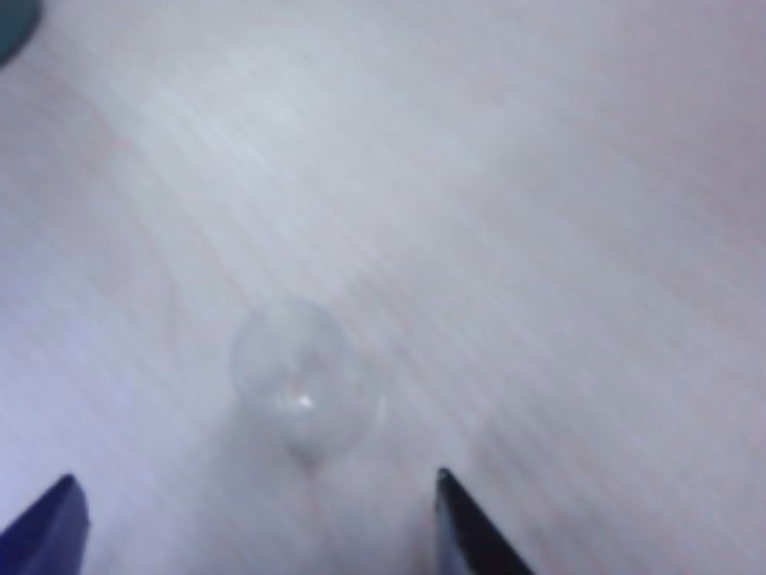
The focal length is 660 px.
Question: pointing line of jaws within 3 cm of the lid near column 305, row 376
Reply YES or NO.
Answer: YES.

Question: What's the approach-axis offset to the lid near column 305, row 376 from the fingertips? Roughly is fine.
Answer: Depth-wise, along the approach, the lid near column 305, row 376 lies in front of the fingers by 4 cm.

